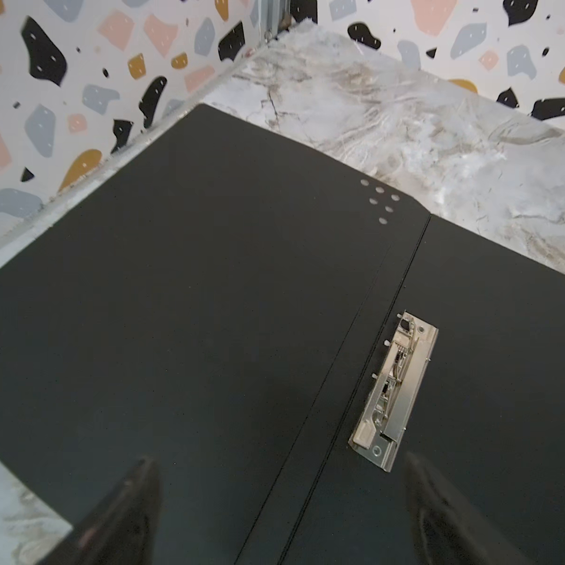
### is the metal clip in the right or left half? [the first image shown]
Right.

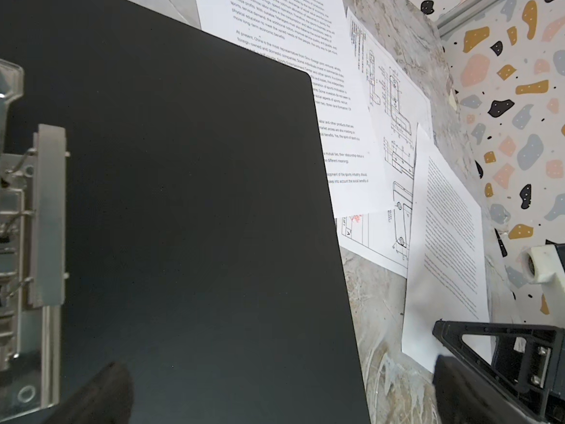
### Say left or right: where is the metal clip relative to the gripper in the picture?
Left.

